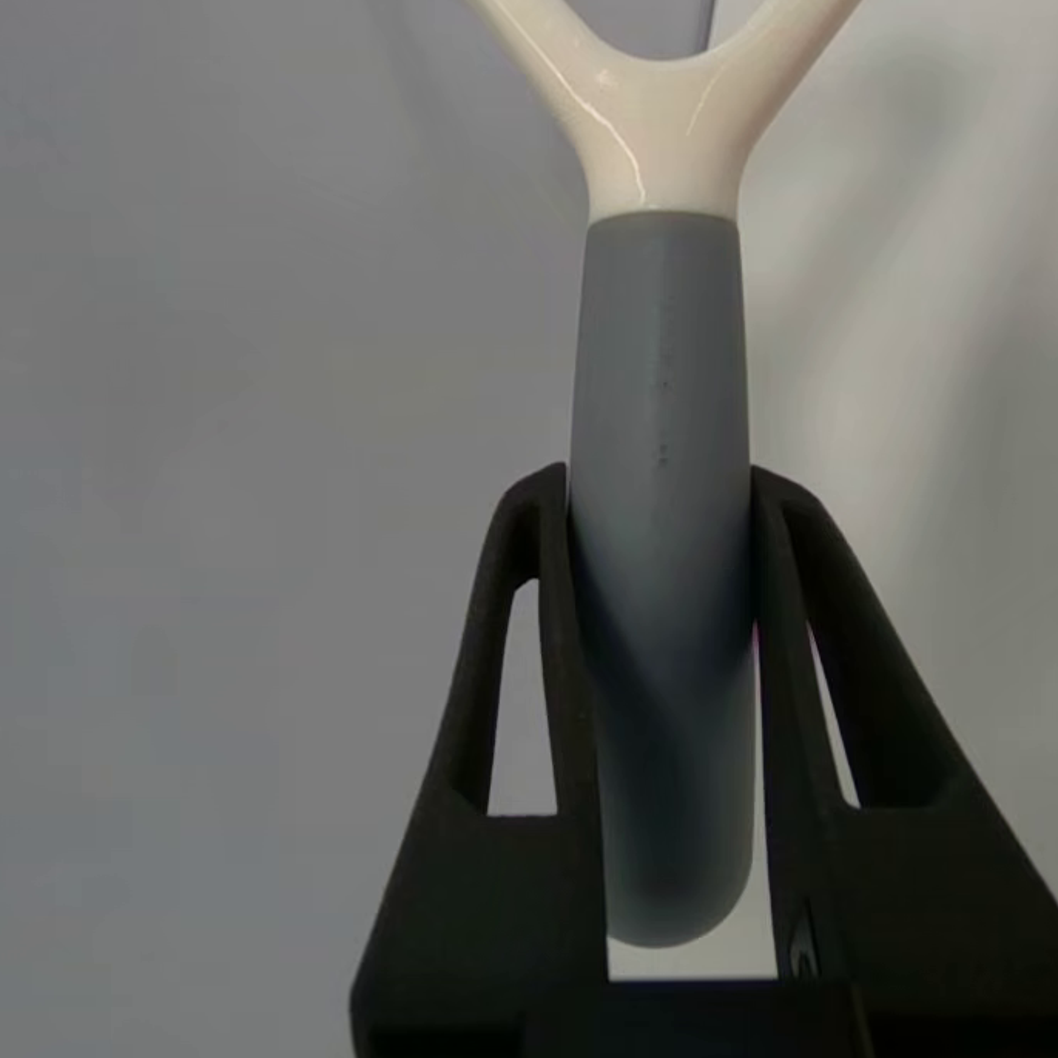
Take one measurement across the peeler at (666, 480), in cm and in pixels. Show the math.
Physical size ≈ 10.5 cm
Opposite edges: (666, 60), (666, 946)
Size in pixels = 946 - 60 = 886 px
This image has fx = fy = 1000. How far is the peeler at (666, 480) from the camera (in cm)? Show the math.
Depth = focal length · physical size / size in pixels = 1000 · 10.5 / 886 = 11.9 cm
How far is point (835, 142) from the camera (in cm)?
20.2
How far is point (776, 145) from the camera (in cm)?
21.4
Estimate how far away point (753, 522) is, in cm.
11.8
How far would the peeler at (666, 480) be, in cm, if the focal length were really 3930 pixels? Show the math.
Depth = focal length · physical size / size in pixels = 3930 · 10.5 / 886 = 46.6 cm
